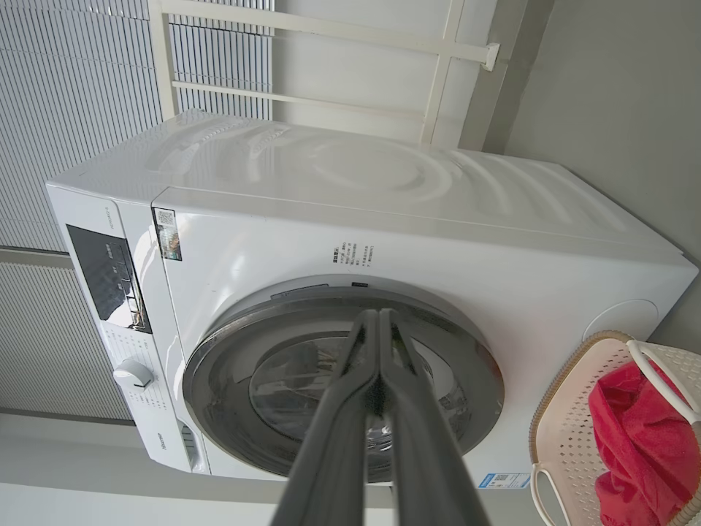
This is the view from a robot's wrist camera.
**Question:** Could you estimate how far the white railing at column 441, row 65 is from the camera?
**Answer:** 1000 millimeters.

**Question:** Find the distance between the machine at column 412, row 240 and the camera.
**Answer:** Maybe 408 millimeters.

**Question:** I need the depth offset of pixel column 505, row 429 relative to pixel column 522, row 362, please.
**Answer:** by 97 millimeters

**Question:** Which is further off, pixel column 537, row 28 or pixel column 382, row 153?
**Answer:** Pixel column 537, row 28, I'd say.

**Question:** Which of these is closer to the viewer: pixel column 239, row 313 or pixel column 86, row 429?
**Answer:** pixel column 239, row 313

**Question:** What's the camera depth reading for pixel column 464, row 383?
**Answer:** Maybe 488 millimeters.

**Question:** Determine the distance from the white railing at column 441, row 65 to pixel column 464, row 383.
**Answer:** About 895 millimeters apart.

